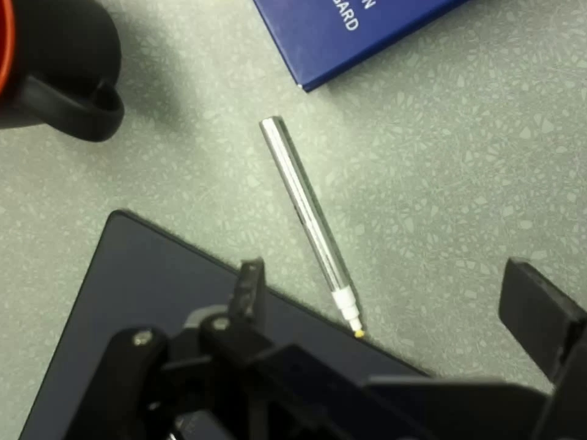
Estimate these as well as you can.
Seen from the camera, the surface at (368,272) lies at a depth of 24.5 centimetres.
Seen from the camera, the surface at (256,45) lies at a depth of 23.7 centimetres.
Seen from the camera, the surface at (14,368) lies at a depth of 32.6 centimetres.
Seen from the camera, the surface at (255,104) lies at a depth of 24.3 centimetres.
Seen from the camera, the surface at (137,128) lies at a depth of 26.4 centimetres.
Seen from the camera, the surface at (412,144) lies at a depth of 22.6 centimetres.
